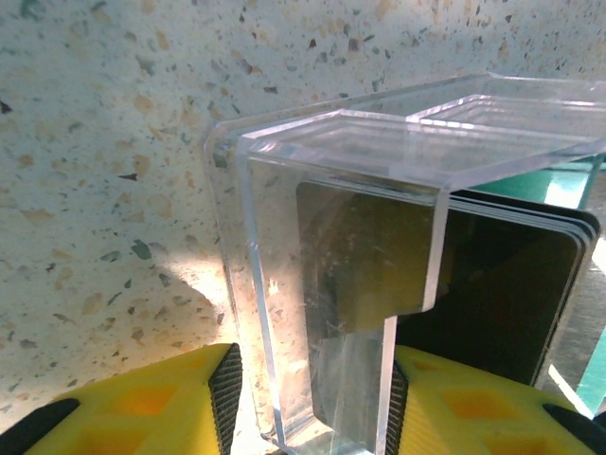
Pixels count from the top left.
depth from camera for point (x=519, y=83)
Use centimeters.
12.0 cm

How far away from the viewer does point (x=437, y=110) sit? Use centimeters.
9.6 cm

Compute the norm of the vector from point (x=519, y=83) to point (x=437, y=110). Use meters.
0.046 m

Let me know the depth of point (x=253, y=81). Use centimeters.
7.7 cm

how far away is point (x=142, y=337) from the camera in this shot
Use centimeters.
8.6 cm

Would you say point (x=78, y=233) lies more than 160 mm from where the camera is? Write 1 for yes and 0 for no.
0

